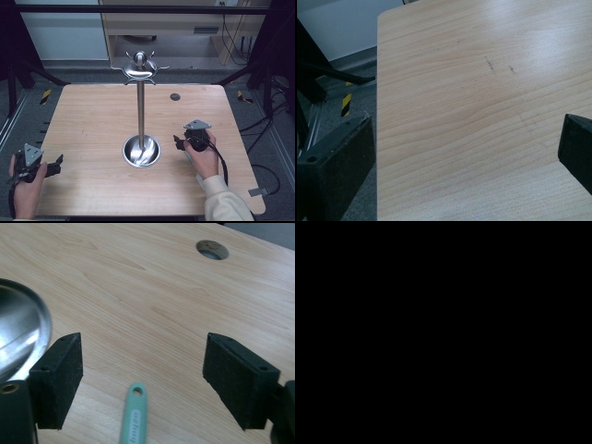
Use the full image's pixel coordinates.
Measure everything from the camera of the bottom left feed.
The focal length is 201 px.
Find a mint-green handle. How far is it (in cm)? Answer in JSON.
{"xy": [133, 416], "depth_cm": 14.6}
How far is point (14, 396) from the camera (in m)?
0.061
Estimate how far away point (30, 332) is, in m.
0.181
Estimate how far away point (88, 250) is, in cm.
26.2
